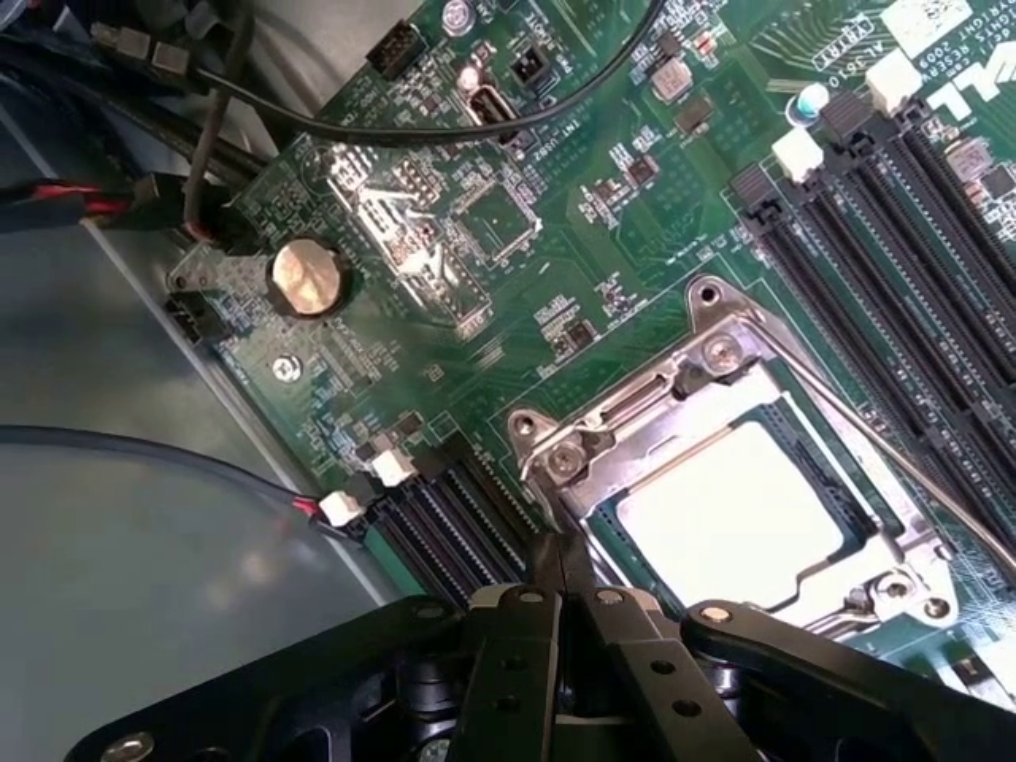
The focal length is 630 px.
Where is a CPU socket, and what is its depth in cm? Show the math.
Position in the image: (735, 488)
Opposite edges: (652, 575), (857, 427)
Size in the image = √((857 - 652)² + (575 - 427)²) = 253 px
Actual size ≈ 6.0 cm
Distance from the camera = focal length × actual size / size in the image = 630 × 6.0 / 253 = 14.9 cm
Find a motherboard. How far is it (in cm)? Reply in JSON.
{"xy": [565, 313], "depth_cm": 15.7}
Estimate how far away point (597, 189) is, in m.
0.15
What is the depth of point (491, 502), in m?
0.17
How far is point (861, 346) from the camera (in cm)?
14.1
